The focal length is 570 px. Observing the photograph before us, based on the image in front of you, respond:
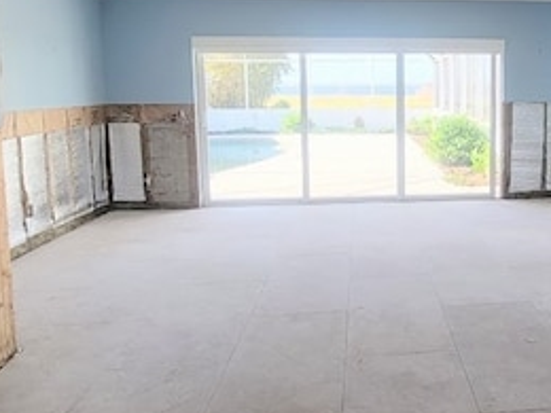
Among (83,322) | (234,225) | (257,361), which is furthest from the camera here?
(234,225)

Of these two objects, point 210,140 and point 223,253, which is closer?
point 223,253

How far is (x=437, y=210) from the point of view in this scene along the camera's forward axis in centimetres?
696

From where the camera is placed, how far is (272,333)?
12.9 ft

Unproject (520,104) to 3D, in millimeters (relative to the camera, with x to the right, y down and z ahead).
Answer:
(3307, -1371, 7061)

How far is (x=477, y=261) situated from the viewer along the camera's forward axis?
16.2ft

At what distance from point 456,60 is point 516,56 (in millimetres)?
817

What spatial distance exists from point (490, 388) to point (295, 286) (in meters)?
2.07

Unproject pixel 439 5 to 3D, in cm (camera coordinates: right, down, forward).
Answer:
(214, -267, 697)

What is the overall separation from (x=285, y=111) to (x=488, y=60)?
112 inches

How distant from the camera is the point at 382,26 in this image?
713 centimetres

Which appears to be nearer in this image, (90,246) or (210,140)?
(90,246)

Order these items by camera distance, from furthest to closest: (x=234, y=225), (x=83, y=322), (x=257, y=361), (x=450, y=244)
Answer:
(x=234, y=225) → (x=450, y=244) → (x=83, y=322) → (x=257, y=361)

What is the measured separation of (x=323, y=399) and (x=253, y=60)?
542 centimetres

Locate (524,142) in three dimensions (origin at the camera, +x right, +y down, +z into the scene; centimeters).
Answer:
(339, -85, 715)

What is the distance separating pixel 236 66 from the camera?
25.2 ft

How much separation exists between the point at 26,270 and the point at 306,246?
7.81 ft

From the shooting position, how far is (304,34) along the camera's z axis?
7281 mm

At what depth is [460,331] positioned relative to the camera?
3.61 m

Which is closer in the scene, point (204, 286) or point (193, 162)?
point (204, 286)

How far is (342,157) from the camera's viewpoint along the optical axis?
7890mm

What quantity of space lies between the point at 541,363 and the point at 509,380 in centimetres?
28

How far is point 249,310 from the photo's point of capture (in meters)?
4.36
